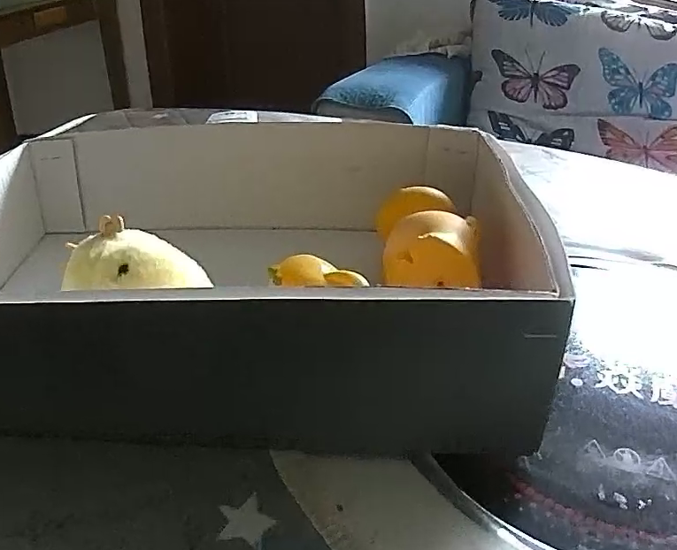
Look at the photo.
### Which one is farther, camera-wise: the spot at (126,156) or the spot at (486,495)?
the spot at (126,156)

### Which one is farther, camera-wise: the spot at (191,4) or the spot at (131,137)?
the spot at (191,4)

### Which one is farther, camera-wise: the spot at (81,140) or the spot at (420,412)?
the spot at (81,140)

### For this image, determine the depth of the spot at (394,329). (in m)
0.209m

